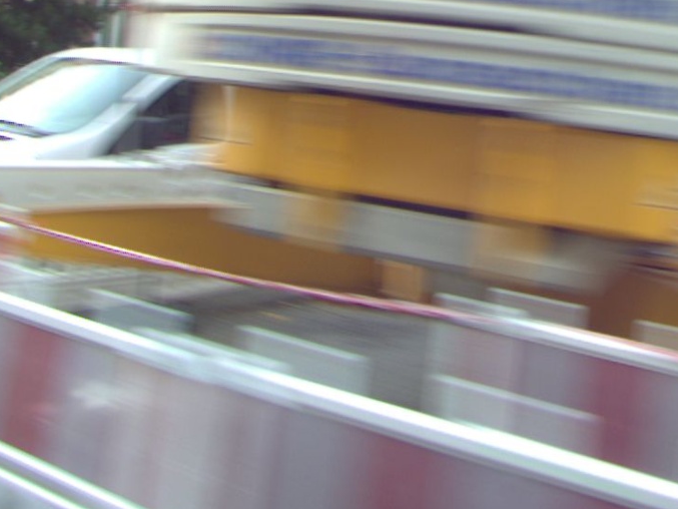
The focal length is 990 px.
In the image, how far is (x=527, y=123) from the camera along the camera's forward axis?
128 inches

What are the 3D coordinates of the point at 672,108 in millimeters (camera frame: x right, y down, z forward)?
(1085, -453, 3083)

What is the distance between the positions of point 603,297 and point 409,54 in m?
1.84

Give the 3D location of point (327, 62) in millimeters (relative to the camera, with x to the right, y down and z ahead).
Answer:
(-34, -662, 3541)

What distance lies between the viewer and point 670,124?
3.08m

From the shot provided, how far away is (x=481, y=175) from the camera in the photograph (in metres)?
3.48

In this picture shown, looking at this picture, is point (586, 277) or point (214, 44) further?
point (214, 44)

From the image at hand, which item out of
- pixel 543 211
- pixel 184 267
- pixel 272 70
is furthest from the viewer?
pixel 184 267

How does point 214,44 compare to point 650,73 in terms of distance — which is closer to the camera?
point 650,73

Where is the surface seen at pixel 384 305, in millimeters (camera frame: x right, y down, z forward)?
(251, 258, 5336)

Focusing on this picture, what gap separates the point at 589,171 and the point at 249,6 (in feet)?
4.75

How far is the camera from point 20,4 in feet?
61.5

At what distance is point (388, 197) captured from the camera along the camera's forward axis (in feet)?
11.9

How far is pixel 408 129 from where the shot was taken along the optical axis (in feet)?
11.8

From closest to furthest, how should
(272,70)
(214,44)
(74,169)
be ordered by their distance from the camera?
1. (272,70)
2. (214,44)
3. (74,169)

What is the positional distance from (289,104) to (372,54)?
50cm

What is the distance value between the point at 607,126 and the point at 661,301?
1.30 metres

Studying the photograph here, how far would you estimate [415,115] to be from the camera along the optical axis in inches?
158

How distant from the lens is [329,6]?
351 centimetres

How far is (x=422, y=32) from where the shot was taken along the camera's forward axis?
3.33 metres

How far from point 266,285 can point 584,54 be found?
2.61 m

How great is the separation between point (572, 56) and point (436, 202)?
0.72 m

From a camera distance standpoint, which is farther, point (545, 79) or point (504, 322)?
point (504, 322)
